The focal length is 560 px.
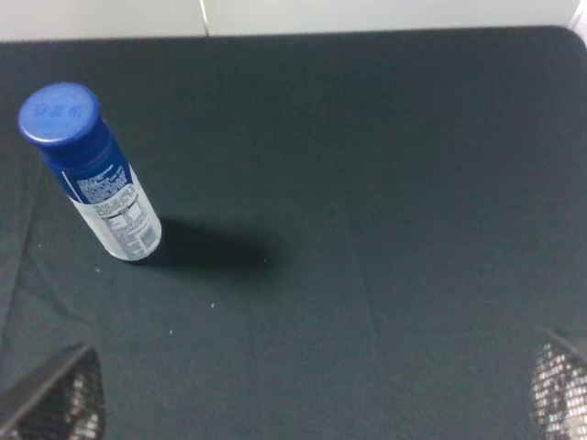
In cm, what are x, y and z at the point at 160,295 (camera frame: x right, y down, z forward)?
(-11.6, 6.3, 47.8)

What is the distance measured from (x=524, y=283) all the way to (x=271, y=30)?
0.377m

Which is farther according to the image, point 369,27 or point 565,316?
point 369,27

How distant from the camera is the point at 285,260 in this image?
1.622ft

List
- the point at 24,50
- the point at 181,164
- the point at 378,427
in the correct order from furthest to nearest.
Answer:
1. the point at 24,50
2. the point at 181,164
3. the point at 378,427

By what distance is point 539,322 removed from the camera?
0.469m

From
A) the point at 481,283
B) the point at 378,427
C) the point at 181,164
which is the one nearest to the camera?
the point at 378,427

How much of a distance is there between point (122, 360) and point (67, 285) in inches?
3.35

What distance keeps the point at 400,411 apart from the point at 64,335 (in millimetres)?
277

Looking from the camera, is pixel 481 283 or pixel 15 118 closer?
pixel 481 283

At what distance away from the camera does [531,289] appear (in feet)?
1.582

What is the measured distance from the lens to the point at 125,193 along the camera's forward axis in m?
0.414

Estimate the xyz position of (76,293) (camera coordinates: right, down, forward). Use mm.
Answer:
(-186, 62, 479)

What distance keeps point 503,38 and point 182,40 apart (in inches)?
13.97

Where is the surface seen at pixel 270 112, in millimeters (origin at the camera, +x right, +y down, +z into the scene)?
(-26, -112, 573)

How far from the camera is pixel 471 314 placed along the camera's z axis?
471mm

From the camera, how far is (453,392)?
442 mm

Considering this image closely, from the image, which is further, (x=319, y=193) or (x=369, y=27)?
(x=369, y=27)

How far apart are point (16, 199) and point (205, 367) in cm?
24.2

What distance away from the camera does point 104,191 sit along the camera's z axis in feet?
1.298

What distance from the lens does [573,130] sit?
1.844 ft

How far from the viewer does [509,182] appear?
1.747 feet

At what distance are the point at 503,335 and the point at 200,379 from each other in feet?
0.816
